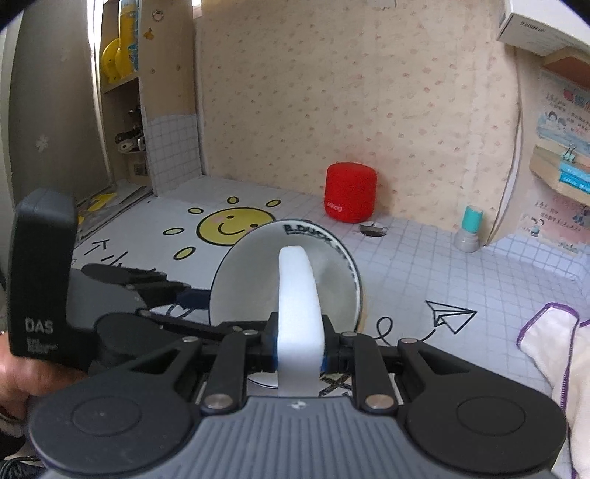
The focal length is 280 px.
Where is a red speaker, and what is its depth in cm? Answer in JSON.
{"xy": [351, 183], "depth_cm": 37.9}
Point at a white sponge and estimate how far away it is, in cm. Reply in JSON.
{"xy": [299, 338], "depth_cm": 9.3}
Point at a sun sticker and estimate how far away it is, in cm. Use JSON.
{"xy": [224, 227], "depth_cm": 39.9}
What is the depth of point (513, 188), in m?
0.298
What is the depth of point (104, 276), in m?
0.171
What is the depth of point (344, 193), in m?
0.388
